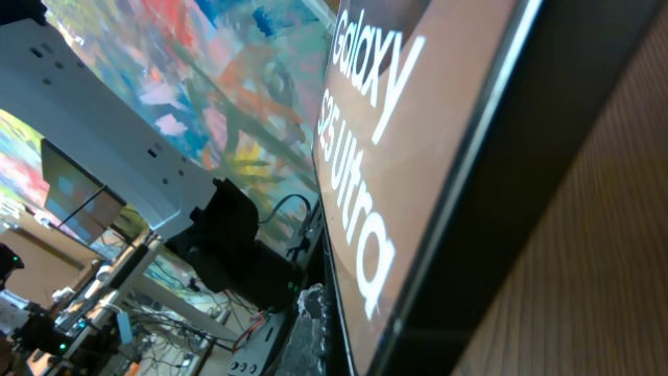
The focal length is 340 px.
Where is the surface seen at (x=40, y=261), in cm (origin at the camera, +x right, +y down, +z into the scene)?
(-278.6, 72.1, 321.3)

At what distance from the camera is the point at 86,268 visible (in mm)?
3378

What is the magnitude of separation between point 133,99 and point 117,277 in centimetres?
66.0

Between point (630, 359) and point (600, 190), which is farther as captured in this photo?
point (600, 190)

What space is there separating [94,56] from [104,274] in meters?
0.98

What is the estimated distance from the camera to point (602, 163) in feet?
0.82

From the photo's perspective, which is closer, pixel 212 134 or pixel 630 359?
pixel 630 359

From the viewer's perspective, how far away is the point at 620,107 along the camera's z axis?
0.896 feet

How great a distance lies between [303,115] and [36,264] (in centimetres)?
361.0

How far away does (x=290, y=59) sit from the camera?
2.841 feet

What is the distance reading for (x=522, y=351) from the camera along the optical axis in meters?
0.21

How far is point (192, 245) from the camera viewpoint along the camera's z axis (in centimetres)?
33.0

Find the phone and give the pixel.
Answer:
(438, 179)

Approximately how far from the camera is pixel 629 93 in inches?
10.83

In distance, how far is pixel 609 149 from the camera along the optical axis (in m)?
0.26

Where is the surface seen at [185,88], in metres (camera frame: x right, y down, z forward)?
(-0.465, -0.313, 1.076)

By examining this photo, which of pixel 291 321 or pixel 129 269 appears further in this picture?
pixel 129 269

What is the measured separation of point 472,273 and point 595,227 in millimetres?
240
